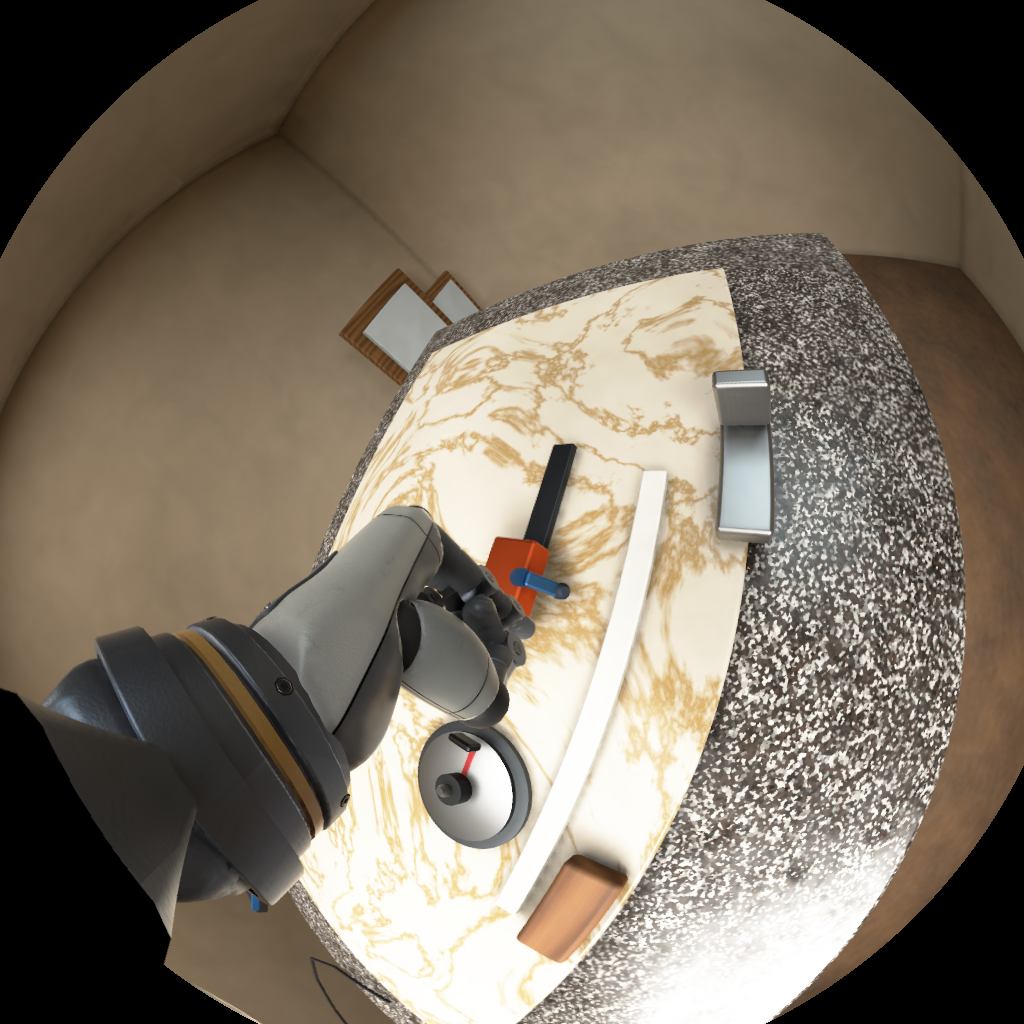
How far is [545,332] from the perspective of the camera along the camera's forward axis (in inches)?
25.85

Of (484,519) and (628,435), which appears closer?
(628,435)

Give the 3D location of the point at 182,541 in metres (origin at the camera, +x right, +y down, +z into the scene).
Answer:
(-1.836, 0.164, 1.290)

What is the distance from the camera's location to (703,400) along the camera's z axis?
0.375 m

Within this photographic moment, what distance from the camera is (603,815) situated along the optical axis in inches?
9.13

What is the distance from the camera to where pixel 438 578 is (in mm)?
168

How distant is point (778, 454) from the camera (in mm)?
325

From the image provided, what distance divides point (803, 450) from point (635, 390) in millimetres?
246

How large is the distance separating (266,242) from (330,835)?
291.7 cm

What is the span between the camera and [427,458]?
68.5 cm

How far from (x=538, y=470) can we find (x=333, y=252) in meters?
2.614

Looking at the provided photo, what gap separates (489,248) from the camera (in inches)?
83.47

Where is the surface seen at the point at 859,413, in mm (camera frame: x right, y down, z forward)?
(441, -125, 264)

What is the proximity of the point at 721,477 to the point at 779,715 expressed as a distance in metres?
0.247

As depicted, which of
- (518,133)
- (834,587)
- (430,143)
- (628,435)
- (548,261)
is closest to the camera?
(834,587)

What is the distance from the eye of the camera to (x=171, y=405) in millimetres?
1172

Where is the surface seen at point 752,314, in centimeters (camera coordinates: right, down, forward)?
(41.0, -33.7, 41.9)

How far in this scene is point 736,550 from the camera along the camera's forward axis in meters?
0.285

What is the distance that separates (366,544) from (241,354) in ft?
7.511

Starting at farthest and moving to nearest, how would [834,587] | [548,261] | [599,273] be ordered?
[548,261] > [599,273] > [834,587]

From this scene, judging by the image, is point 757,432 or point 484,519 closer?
point 757,432

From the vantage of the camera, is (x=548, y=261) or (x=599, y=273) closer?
(x=599, y=273)

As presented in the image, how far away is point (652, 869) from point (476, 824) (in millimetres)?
201
